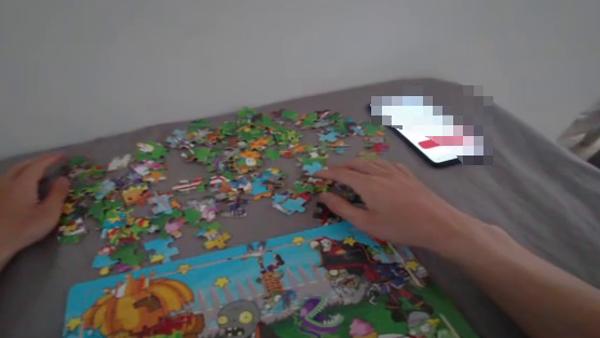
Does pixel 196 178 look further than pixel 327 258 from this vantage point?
Yes

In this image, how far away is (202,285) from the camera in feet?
0.943

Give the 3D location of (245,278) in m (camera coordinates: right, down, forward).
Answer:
(-0.047, 0.126, 0.293)

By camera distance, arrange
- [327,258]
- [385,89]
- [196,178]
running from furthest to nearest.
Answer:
[385,89] → [196,178] → [327,258]

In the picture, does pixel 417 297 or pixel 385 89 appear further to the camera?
pixel 385 89

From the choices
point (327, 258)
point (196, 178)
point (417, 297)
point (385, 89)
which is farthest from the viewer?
point (385, 89)

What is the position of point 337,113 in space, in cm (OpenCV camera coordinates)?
(5.0, -9.9, 47.1)

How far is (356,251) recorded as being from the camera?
1.032 ft

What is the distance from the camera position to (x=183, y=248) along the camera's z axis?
31.9 cm

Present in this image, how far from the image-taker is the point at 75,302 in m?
0.272

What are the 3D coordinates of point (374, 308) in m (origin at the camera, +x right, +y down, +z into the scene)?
(0.058, 0.146, 0.273)

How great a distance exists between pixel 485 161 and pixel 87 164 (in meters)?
0.457

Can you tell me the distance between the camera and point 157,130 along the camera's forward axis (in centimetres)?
44.1

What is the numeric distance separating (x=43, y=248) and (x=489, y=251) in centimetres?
37.9

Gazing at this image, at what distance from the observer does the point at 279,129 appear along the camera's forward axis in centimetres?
45.2

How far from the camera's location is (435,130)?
0.430 metres

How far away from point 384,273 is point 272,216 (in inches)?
4.89

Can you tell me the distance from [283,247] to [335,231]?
2.08 inches

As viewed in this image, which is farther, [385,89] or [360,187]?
[385,89]

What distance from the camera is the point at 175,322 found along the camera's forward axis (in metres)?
0.262

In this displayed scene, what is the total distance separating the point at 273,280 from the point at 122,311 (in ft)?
0.410

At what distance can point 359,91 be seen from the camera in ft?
1.656

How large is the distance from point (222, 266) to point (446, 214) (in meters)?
0.197
